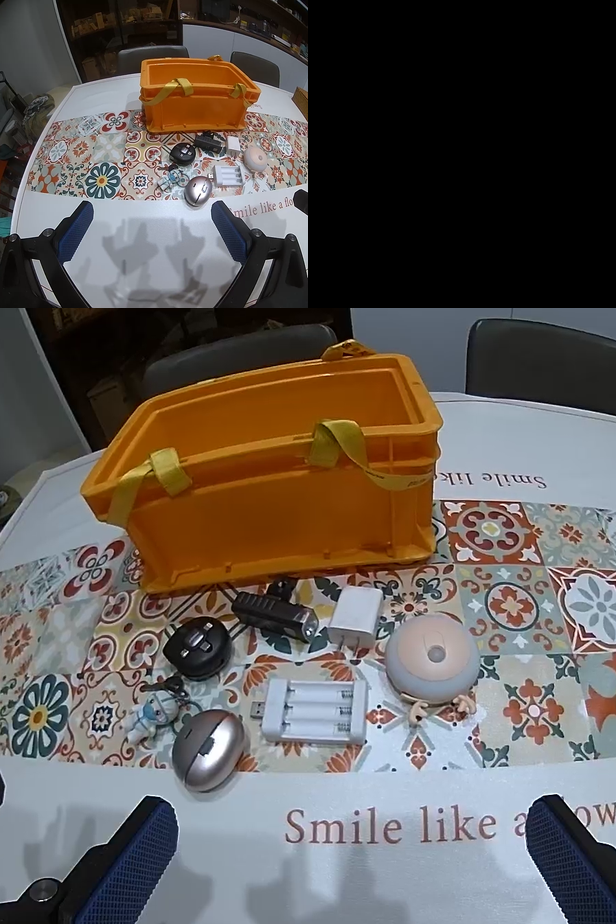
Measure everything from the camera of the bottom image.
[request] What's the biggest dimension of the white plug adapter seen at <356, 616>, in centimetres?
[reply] 5.3 cm
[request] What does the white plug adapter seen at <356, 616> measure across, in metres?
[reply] 0.037 m
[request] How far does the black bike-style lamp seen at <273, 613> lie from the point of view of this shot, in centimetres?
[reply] 33.8 cm
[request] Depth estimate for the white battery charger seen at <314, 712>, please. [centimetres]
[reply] 31.5 cm
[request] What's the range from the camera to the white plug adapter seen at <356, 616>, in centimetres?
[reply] 33.5 cm
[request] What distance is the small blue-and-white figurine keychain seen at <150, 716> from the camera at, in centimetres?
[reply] 30.9 cm
